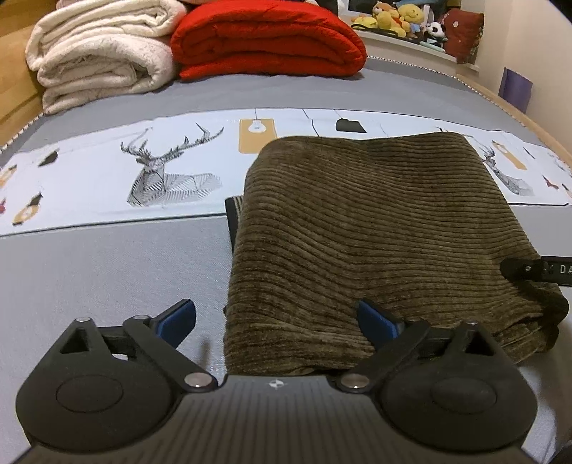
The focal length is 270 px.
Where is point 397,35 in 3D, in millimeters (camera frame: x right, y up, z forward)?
(679, 1155, 1076)

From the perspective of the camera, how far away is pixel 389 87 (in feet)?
2.283

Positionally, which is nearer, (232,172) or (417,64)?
(232,172)

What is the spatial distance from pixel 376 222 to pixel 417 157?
0.428 feet

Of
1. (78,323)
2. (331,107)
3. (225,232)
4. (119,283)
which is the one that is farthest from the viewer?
(331,107)

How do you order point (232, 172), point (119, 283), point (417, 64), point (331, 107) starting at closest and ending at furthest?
point (119, 283), point (232, 172), point (331, 107), point (417, 64)

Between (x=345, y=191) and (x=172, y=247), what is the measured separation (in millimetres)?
171

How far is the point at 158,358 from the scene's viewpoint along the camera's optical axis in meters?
0.065

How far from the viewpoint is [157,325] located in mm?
98

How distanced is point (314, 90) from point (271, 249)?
1.968 feet

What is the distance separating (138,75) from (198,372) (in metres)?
0.859

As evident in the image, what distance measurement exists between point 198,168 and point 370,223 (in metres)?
0.243

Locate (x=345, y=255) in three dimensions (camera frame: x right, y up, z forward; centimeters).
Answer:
(4.6, -1.2, 17.7)

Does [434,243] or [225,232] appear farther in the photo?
[225,232]

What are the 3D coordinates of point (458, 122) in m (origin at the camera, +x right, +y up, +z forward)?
(0.483, 0.310, 0.545)

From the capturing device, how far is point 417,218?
226 millimetres

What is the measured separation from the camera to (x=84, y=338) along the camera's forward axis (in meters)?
0.072

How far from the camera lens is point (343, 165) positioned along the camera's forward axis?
246 millimetres

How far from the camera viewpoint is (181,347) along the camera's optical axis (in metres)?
0.183

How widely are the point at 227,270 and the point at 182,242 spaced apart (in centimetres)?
6.0

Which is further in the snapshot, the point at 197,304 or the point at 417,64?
the point at 417,64

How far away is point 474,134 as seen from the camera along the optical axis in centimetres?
50.2

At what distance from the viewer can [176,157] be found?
36.5 cm
